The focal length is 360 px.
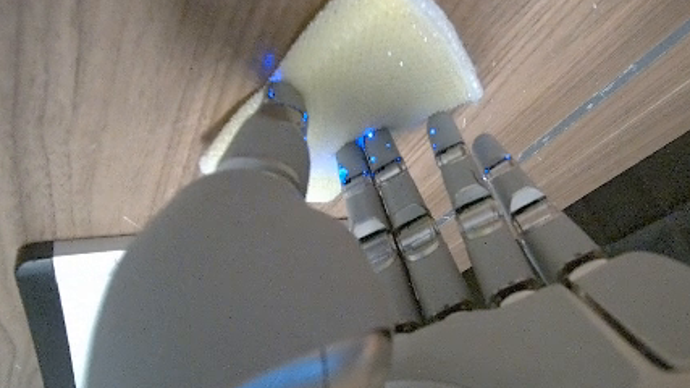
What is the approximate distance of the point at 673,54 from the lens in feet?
0.733

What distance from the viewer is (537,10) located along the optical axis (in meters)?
0.155

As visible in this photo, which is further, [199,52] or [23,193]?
[23,193]

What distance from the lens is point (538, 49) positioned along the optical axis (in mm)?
177

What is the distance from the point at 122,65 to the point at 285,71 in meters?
0.048

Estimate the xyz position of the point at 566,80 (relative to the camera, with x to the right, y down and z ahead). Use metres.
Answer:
(0.138, -0.066, 0.209)

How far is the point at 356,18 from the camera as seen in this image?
116 millimetres

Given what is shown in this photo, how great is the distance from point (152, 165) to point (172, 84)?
0.042m

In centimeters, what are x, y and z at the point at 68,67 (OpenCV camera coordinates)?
(-7.9, -3.3, 12.2)

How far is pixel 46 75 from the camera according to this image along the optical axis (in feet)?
0.403

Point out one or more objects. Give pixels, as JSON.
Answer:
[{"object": "sponge", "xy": [378, 55]}]

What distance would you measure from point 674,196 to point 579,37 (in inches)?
14.78

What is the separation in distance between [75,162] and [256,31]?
84mm

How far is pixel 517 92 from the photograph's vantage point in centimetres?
20.3

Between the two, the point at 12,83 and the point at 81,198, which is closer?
the point at 12,83

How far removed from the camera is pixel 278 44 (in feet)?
0.433

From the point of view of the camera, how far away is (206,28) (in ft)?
0.404
